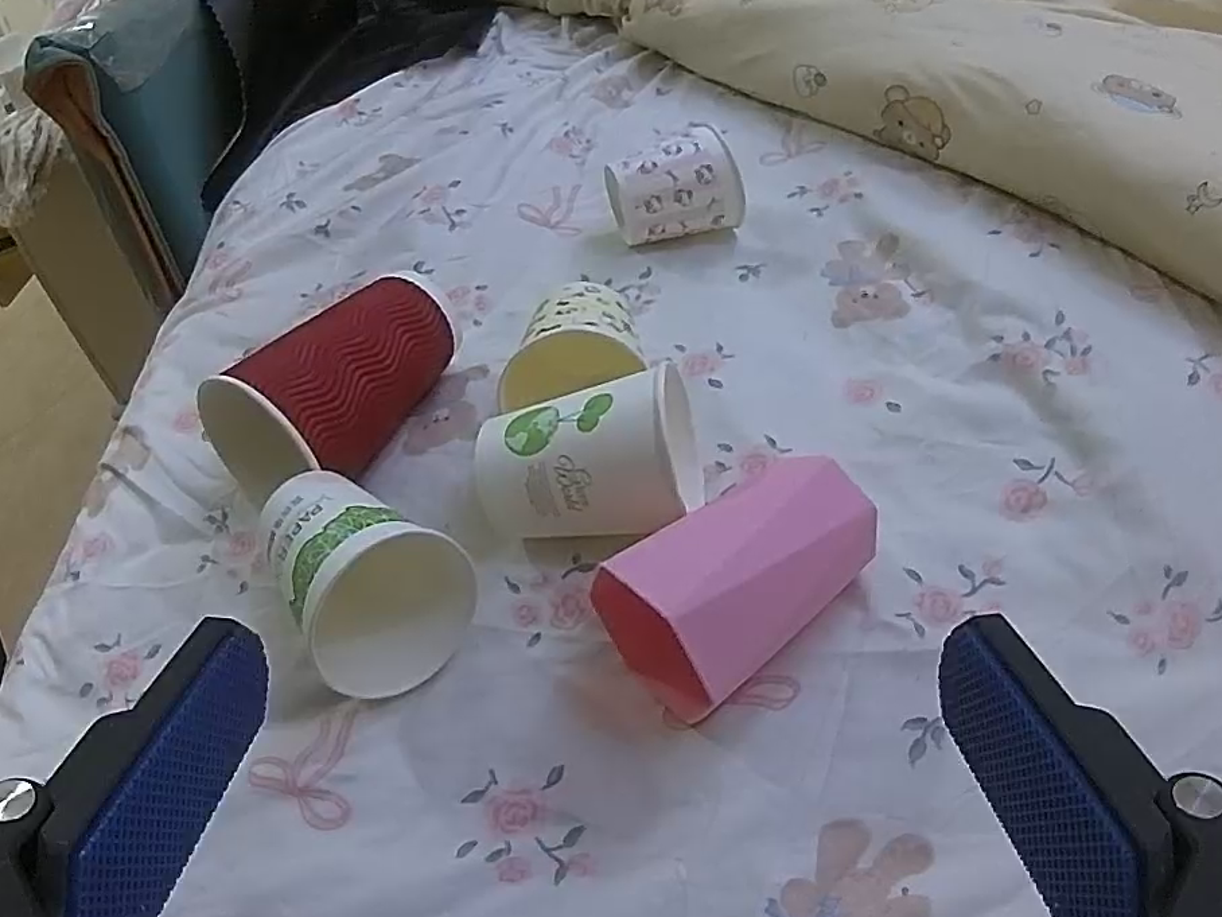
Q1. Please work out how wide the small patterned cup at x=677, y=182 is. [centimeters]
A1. Approximately 7.7 cm

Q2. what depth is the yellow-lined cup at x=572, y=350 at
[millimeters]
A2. Approximately 345 mm

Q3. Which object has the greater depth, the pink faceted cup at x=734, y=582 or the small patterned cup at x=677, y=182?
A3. The small patterned cup

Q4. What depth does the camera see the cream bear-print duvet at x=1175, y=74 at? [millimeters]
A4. Approximately 414 mm

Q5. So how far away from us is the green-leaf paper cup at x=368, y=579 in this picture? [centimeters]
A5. Approximately 28.1 cm

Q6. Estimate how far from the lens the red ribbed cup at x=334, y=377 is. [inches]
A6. Approximately 14.2 in

